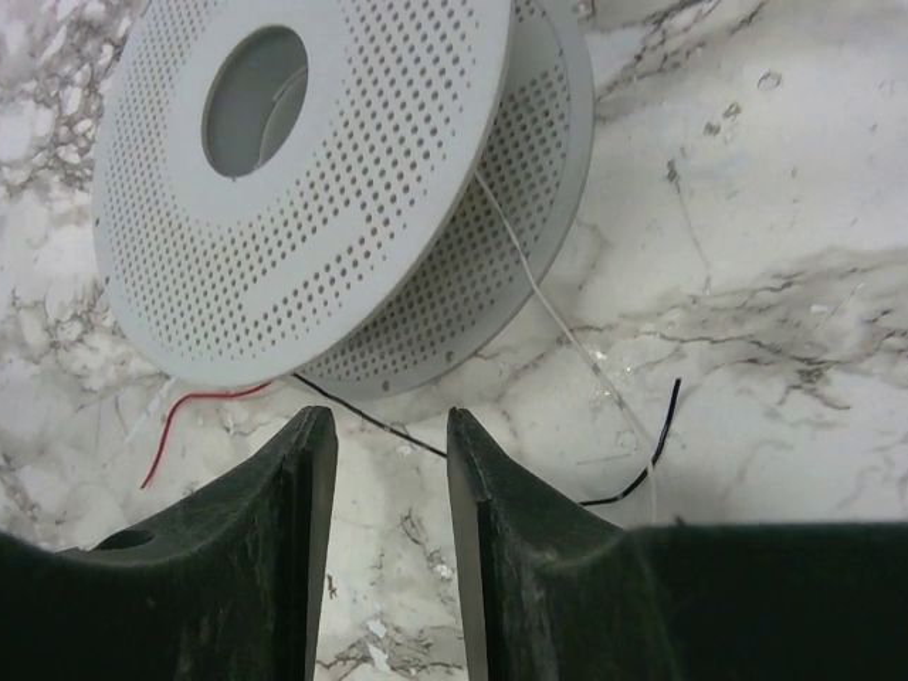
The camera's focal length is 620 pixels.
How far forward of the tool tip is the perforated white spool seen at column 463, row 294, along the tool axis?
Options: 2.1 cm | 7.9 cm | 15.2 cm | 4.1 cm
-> 7.9 cm
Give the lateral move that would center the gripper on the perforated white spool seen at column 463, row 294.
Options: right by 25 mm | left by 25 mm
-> right by 25 mm
